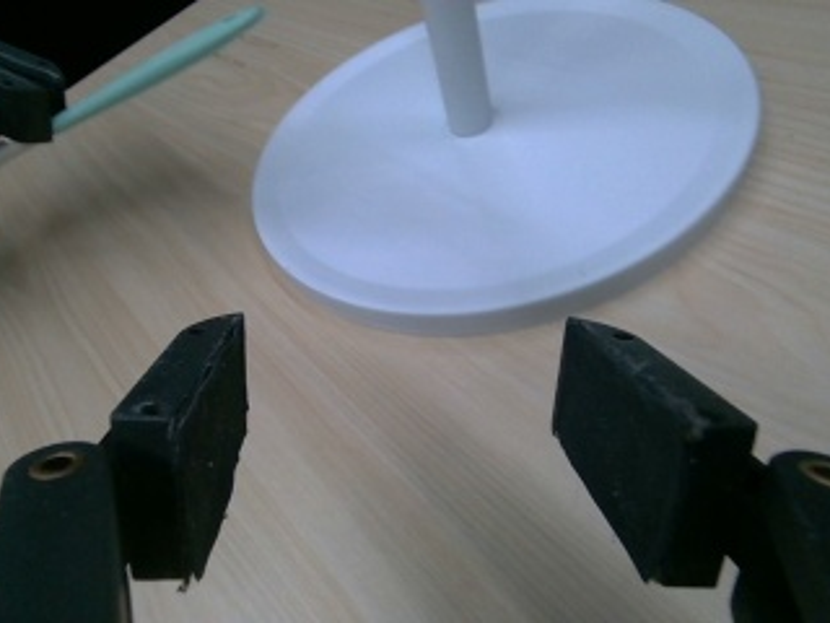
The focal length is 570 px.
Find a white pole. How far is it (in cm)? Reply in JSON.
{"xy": [452, 27], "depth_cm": 20.5}
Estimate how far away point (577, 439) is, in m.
0.094
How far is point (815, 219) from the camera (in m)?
0.178
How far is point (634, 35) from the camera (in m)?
0.247
